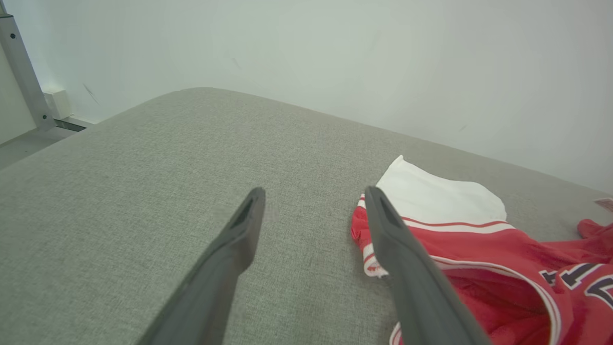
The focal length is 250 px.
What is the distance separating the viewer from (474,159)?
406mm

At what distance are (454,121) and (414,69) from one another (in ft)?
0.524

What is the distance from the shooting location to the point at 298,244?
0.673ft

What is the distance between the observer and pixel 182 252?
0.608 feet

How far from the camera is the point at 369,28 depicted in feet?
1.753

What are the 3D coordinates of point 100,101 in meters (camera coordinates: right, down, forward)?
(-0.622, -0.214, 0.751)

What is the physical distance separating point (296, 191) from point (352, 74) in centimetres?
42.8

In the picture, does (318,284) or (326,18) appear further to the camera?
(326,18)

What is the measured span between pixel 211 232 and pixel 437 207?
225 millimetres

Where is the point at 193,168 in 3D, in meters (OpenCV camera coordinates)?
(-0.116, -0.004, 0.260)

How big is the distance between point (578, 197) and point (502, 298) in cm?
36.0

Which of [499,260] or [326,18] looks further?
[326,18]

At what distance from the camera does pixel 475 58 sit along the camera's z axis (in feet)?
1.702

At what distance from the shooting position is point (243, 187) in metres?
0.247

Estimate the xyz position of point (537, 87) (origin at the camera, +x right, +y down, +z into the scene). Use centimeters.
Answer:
(50.3, -18.5, 51.7)

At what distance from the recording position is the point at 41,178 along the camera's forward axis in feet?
0.750

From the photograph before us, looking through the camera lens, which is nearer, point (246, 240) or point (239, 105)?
point (246, 240)

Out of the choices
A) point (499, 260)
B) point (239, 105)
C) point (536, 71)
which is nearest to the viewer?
point (499, 260)

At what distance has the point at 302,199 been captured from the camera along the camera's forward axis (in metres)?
0.246

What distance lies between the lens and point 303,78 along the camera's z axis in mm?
610

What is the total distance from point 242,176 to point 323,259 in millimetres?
121

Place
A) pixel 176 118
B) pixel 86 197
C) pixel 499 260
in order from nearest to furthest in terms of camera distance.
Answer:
pixel 499 260
pixel 86 197
pixel 176 118

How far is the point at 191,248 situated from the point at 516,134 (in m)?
0.718
